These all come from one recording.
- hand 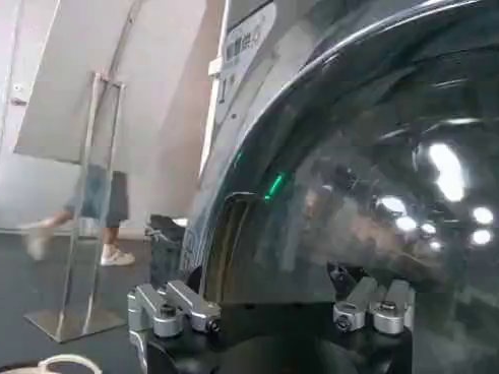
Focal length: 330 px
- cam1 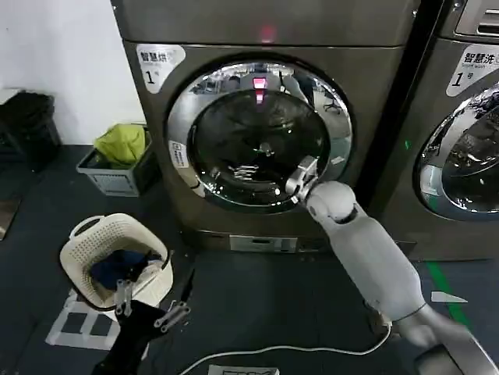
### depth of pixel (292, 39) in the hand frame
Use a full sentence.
The depth of pixel (292, 39) in the hand frame is 27.5cm.

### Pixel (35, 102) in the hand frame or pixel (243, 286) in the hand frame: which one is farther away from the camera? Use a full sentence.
Comparing how far pixel (35, 102) in the hand frame and pixel (243, 286) in the hand frame are from the camera, the farther is pixel (35, 102) in the hand frame.

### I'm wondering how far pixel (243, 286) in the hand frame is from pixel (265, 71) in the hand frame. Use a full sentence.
Pixel (265, 71) in the hand frame and pixel (243, 286) in the hand frame are 23.1cm apart.

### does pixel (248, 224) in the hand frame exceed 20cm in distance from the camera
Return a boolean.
True

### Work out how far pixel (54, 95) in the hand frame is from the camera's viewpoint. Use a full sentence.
The z-distance from the camera to pixel (54, 95) in the hand frame is 128.0cm.

